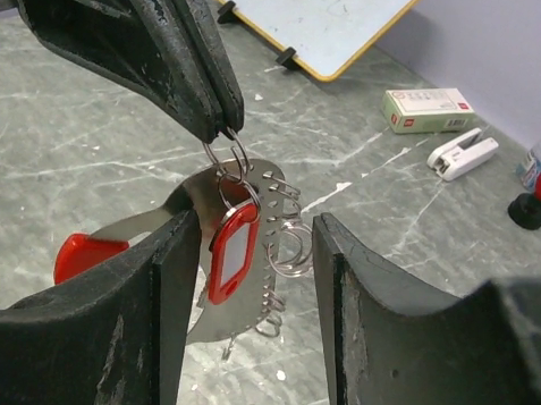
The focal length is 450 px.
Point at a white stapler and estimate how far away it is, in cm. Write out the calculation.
Pixel: (464, 152)
Opposite edges: (455, 140), (471, 169)
Apparent size = sqrt((471 - 455)^2 + (169 - 140)^2) = 33 px
Actual size ≈ 4.1 cm
Distance = focal length * actual size / apparent size = 450 * 4.1 / 33 = 55.9 cm
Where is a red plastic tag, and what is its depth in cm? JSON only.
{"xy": [235, 239], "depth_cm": 14.9}
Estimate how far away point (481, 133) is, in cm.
63.2
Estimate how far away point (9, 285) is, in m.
0.371
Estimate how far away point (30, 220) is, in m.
0.416
